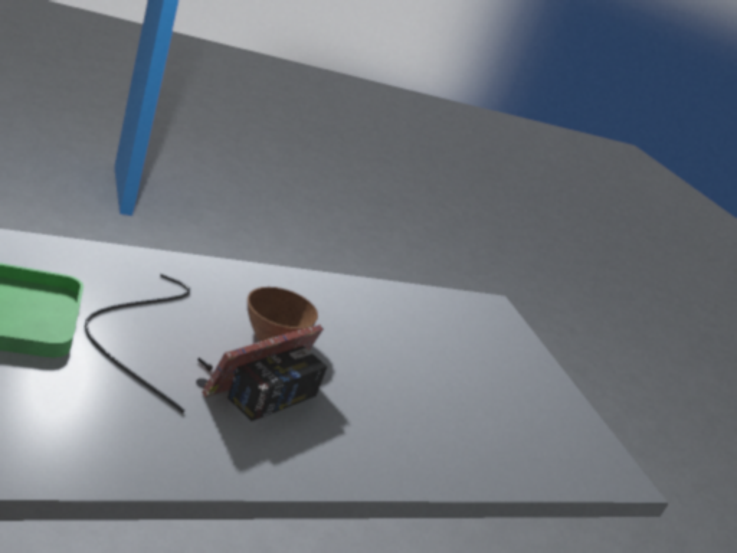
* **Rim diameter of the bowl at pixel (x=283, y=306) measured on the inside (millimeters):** 103
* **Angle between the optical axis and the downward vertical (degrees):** 64
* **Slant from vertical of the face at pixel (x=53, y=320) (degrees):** 90
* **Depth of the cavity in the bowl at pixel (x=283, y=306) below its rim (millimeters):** 52
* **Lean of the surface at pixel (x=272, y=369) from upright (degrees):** 90
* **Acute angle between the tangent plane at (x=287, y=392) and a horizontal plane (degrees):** 90
